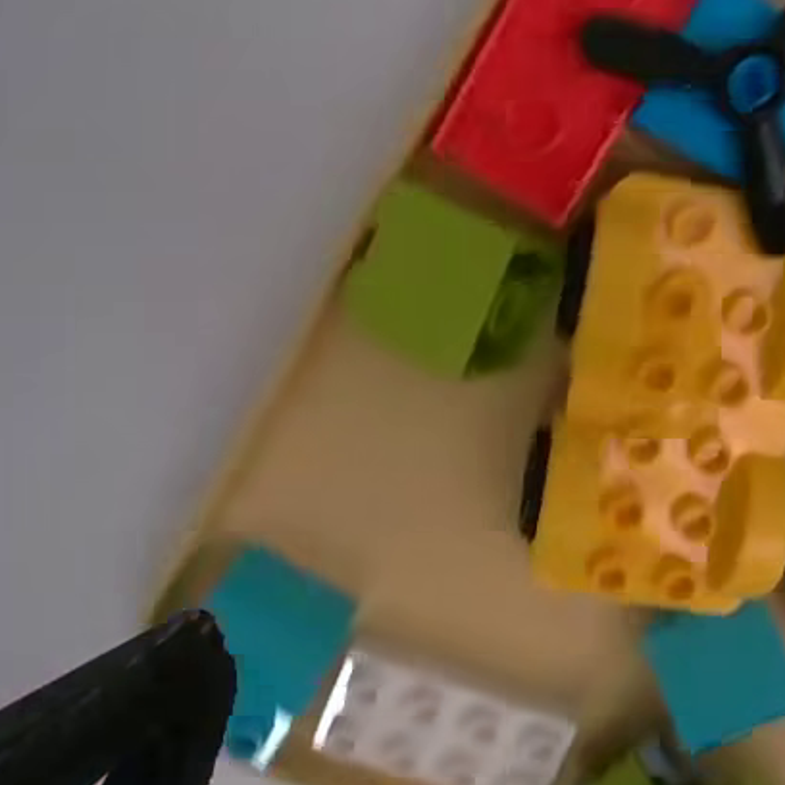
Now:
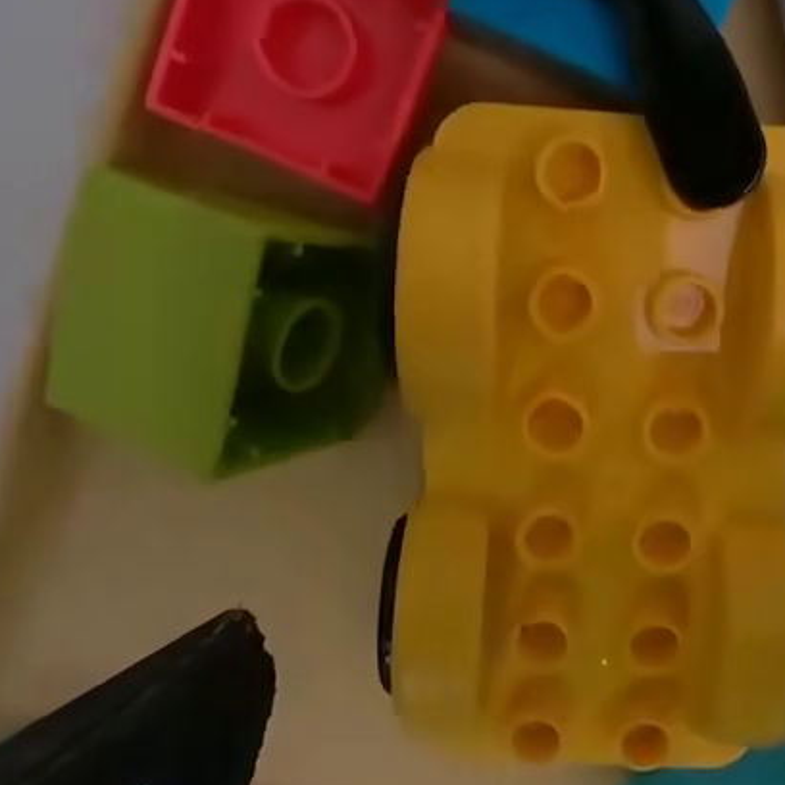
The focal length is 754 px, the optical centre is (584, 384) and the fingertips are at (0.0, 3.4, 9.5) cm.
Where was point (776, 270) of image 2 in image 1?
out of view
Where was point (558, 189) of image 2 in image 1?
[686, 232]
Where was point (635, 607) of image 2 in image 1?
[688, 500]
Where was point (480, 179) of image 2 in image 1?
[643, 227]
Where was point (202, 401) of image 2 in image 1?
[457, 332]
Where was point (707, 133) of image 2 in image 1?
[780, 216]
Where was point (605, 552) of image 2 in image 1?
[676, 463]
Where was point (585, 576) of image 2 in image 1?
[661, 476]
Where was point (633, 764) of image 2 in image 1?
[672, 601]
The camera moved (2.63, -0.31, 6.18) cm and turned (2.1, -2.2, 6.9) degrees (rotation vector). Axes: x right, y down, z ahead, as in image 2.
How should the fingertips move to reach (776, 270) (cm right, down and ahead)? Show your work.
Match in image 1: out of view, so can't triangulate
Depth by eye ≈ 8.9 cm
Right of the camera = (x − centre x) × depth / focal length = (776 − 584) × 8.9 / 754 = 2.3 cm
Down from the camera = (y − centre y) × depth / focal length = (270 − 384) × 8.9 / 754 = -1.3 cm
Offset = (right, down, depth) − fingertips = (2.3, -1.3, 8.9) − (0.0, 3.4, 9.5) = (2.3, -4.7, -0.6) cm
Between the fingers? no
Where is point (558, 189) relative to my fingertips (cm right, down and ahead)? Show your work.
Match in image 1: (686, 232)
Lens distortion: small
With the camera's turn undone = (686, 232) rotated by (-2.1, 2.2, -6.9) degrees = (697, 247)
Shift in x = 697 − 558 = 139 px
Pixels from centre = 697 − 584 = 113 px
Depth = (focal length × move right − pixels from centre × move ahead) / shift = (754 × 2.63 − 113 × 6.18) / 139 = (1983.02 − 698.34) / 139 = 1284.68 / 139 = 9.2 cm
Right of the camera = (x − centre x) × depth / focal length = (558 − 584) × 9.2 / 754 = -0.3 cm
Down from the camera = (y − centre y) × depth / focal length = (189 − 384) × 9.2 / 754 = -2.4 cm
Offset = (right, down, depth) − fingertips = (-0.3, -2.4, 9.2) − (0.0, 3.4, 9.5) = (-0.3, -5.8, -0.3) cm
Between the fingers? no
